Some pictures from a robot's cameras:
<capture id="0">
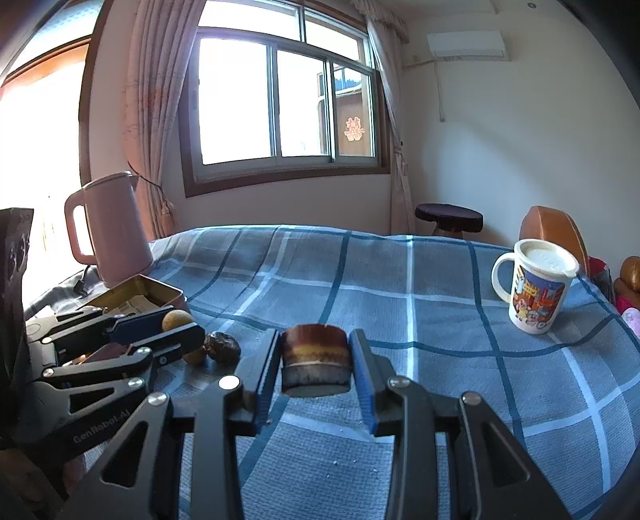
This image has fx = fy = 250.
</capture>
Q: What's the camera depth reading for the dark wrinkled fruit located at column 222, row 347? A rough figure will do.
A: roughly 0.21 m
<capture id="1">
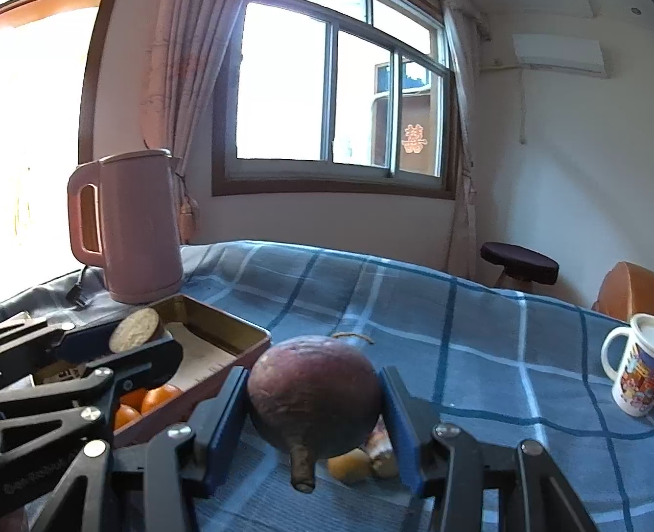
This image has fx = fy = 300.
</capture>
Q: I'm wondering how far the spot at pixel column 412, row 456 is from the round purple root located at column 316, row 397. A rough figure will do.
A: roughly 0.04 m
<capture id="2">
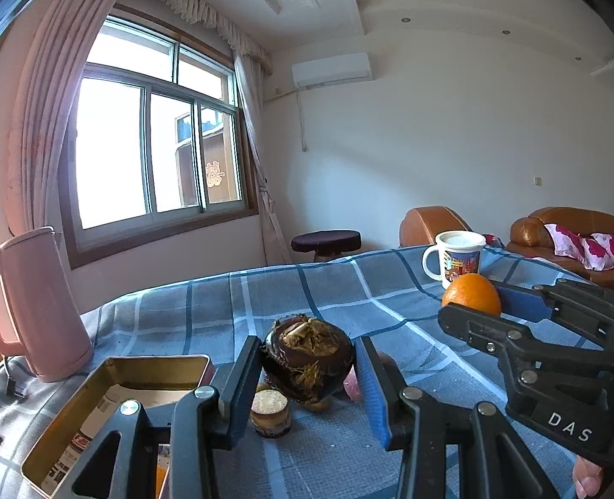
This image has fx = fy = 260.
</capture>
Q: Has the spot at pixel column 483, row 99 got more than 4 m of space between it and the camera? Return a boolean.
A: false
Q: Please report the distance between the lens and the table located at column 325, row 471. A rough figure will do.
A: roughly 0.14 m
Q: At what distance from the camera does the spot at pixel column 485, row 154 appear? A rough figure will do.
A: roughly 2.07 m
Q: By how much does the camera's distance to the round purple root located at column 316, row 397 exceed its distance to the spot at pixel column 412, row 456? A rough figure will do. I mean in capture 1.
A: roughly 0.02 m
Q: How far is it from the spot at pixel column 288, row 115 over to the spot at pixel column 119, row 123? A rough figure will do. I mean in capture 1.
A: roughly 0.80 m
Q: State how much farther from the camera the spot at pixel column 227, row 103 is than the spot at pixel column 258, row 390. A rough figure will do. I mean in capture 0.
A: roughly 1.05 m
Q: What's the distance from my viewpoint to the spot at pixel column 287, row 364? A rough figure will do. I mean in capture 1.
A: roughly 0.10 m
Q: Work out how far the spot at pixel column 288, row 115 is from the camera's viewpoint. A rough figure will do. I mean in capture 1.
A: roughly 1.36 m
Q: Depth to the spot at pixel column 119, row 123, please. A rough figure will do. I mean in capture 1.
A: roughly 0.82 m
